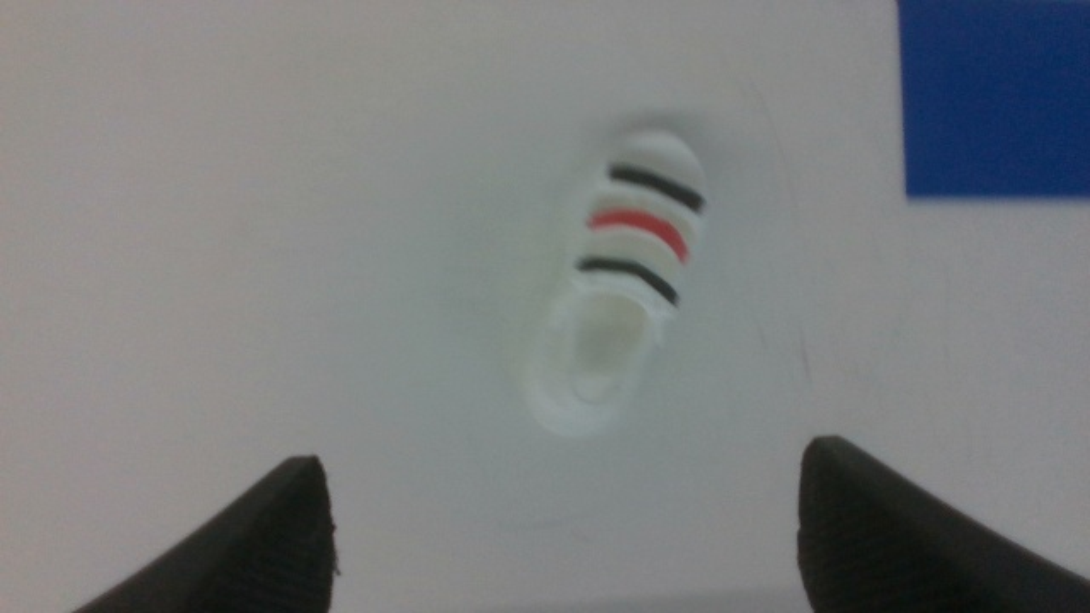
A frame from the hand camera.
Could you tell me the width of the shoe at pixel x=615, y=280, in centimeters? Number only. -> 4.8
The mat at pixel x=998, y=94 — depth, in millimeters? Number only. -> 340
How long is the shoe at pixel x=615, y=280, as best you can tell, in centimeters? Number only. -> 13.3
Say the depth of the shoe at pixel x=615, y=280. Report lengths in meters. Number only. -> 0.306
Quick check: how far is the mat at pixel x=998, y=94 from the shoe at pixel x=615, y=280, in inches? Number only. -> 7.6
